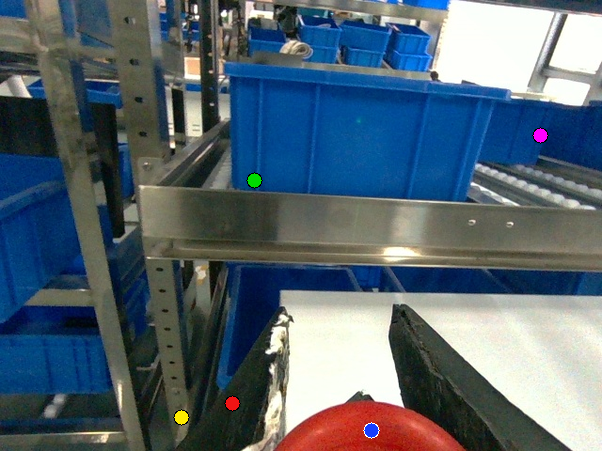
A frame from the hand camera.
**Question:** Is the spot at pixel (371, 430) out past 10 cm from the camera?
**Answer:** no

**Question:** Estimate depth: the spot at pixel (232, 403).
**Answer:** 6.7 cm

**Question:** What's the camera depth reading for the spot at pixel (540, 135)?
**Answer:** 99.8 cm

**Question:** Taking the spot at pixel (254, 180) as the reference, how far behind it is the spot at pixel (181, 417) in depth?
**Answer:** 35.3 cm

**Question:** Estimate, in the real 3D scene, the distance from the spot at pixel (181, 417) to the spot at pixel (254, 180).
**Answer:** 62.3 cm

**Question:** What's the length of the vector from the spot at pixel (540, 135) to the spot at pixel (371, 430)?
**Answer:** 114.0 cm

